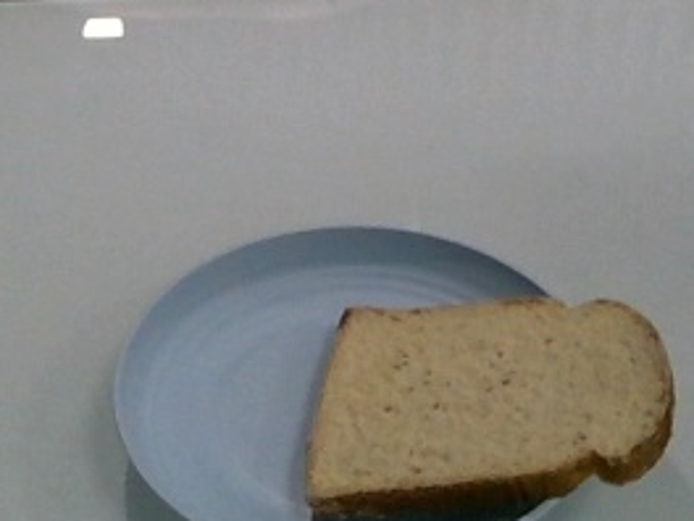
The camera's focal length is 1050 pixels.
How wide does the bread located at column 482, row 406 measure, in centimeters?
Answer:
Just about 13.6 centimeters.
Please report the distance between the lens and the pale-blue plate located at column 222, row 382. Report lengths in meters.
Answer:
It's 0.460 meters away.
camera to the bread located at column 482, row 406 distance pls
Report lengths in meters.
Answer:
Around 0.402 meters.
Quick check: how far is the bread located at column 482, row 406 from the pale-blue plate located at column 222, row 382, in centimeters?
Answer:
Around 11.8 centimeters.
